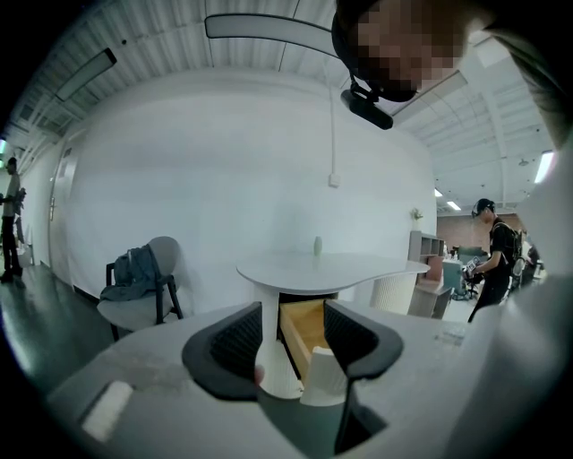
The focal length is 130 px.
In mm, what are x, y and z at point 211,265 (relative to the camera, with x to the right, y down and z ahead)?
(-526, 228, 820)

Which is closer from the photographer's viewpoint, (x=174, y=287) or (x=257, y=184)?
(x=174, y=287)

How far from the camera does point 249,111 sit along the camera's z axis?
2.753 feet

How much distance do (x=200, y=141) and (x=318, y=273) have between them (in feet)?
3.774

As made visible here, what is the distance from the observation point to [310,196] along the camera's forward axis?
3.174ft

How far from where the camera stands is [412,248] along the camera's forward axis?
1.230 meters

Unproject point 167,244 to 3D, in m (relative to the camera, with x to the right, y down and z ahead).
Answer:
(-0.809, 0.082, 0.713)

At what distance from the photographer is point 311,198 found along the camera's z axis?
3.182 feet

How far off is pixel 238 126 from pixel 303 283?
1.128 metres

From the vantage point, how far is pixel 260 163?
87.9 cm

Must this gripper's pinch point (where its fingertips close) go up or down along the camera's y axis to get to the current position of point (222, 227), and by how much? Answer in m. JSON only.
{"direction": "up", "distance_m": 0.084}

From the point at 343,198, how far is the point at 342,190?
0.220 feet

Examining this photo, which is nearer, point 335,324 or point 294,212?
point 335,324

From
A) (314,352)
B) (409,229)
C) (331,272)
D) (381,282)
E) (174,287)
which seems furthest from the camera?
(409,229)

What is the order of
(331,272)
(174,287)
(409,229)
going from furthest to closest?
1. (409,229)
2. (174,287)
3. (331,272)

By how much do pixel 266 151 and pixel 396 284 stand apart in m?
1.264

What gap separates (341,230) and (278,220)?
50.5cm

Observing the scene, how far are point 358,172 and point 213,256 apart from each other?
1.342 m

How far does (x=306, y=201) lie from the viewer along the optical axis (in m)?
0.962

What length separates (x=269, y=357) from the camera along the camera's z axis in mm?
454

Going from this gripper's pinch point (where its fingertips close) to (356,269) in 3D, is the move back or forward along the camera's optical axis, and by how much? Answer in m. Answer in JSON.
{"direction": "forward", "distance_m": 0.447}

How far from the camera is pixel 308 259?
0.721 meters

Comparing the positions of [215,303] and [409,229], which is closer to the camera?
[215,303]

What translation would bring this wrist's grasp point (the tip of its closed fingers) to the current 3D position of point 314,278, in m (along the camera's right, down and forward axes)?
(0.070, 0.094, 0.303)

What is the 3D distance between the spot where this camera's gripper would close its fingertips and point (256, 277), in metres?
0.300

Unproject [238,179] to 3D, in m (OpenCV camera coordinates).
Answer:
(-0.348, -0.354, 0.847)

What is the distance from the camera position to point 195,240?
792 mm
